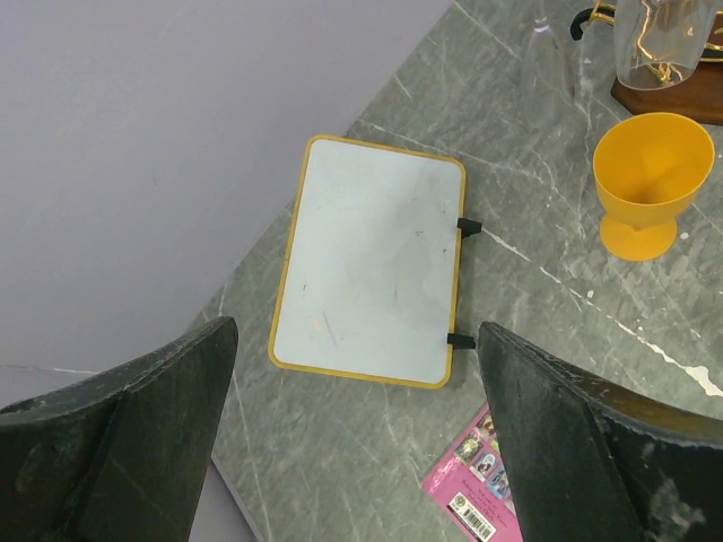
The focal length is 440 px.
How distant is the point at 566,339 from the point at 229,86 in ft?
1.677

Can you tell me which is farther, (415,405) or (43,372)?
(43,372)

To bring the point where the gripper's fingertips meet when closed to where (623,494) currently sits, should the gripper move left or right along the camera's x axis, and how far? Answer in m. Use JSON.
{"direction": "right", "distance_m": 0.038}

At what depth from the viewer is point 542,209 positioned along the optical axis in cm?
54.9

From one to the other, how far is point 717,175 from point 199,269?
0.695 metres

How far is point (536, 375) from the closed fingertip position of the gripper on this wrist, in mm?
64

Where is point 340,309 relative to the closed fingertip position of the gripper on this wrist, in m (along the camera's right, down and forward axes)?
(-0.024, 0.023, 0.370)

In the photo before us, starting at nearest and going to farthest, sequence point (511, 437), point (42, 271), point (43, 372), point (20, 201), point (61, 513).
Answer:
point (61, 513) < point (511, 437) < point (20, 201) < point (42, 271) < point (43, 372)

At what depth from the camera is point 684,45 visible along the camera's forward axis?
0.345 m

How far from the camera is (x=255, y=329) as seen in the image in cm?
69.8

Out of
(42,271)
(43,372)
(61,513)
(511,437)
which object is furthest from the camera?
(43,372)

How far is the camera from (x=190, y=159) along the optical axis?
58.9cm

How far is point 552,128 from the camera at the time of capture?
0.572m

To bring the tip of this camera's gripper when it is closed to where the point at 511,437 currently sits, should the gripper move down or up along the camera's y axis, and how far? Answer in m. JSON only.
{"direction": "down", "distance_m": 0.024}

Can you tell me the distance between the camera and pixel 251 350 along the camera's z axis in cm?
69.0

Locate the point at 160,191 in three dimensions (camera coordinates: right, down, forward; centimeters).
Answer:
(-26.7, -11.1, 59.0)

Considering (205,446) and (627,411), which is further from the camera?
(205,446)

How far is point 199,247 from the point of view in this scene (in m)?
0.686

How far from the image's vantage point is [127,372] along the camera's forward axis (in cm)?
9.6

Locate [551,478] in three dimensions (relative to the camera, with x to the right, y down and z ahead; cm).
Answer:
(3.9, 4.2, 9.0)

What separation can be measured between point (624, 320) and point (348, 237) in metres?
0.322

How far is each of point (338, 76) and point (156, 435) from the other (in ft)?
2.147

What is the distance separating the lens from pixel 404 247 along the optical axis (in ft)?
1.799

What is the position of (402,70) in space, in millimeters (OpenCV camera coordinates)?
(69, -330, 715)

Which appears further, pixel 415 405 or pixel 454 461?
pixel 415 405

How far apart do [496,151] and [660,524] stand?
1.941 ft

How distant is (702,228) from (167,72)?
615 millimetres
